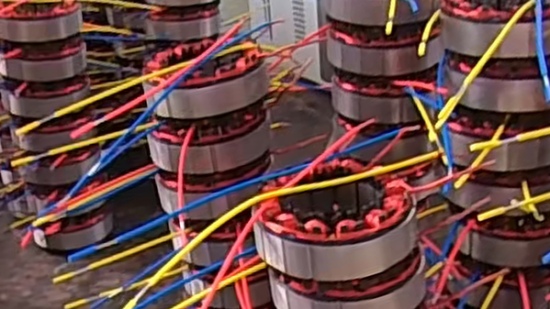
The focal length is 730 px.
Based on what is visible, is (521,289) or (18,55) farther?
(18,55)

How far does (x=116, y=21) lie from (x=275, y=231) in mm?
569

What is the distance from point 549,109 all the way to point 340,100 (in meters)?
0.17

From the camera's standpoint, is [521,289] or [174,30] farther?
[174,30]

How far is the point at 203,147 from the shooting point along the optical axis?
1.607 ft

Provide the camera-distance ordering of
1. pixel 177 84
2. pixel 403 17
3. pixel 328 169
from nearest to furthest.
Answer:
pixel 328 169, pixel 177 84, pixel 403 17

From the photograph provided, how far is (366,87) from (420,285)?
0.621 feet

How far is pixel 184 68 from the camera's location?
1.554 ft

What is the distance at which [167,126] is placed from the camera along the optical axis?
0.50 m

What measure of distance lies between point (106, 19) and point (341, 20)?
0.44 meters

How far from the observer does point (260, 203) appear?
393mm

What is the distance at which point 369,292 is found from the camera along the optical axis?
0.39m

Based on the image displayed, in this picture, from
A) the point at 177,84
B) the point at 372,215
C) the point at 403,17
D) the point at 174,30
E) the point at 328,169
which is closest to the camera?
the point at 372,215

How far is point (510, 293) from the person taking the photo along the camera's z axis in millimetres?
511

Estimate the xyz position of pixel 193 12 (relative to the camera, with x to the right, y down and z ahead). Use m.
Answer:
(-0.089, -0.156, 0.795)

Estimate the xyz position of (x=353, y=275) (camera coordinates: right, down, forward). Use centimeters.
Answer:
(4.0, 6.3, 37.7)

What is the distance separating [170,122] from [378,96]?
16.0 cm

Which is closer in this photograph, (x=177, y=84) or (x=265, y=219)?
(x=265, y=219)

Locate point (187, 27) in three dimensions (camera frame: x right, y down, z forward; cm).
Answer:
(-9.6, -14.0, 80.1)

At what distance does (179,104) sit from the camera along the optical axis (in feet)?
1.62

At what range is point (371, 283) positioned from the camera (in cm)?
38.3

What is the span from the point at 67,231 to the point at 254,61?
1.245 ft

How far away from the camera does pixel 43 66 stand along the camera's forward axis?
70.8 cm
